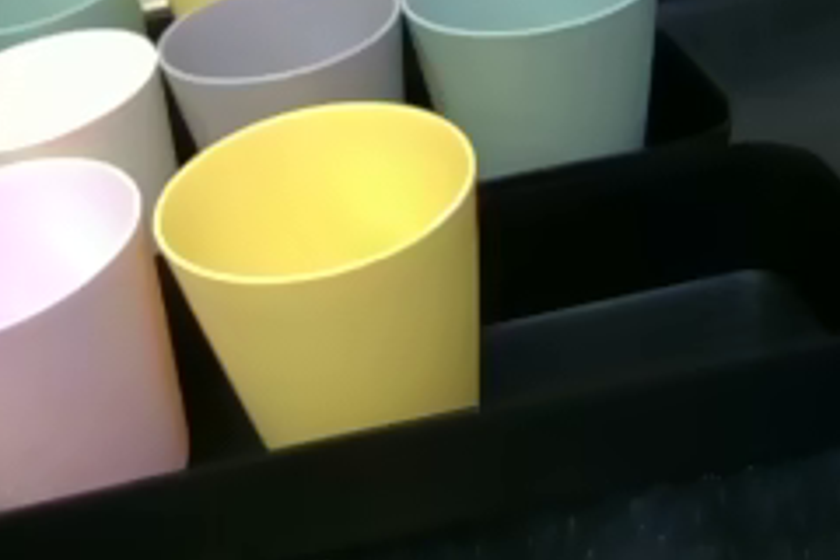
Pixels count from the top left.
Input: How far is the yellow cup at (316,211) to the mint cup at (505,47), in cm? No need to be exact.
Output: 8
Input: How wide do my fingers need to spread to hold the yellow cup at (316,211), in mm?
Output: 67
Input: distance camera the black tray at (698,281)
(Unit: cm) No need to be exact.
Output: 35
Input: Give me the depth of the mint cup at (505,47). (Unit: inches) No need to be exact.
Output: 13
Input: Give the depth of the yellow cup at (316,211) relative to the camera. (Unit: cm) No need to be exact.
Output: 30
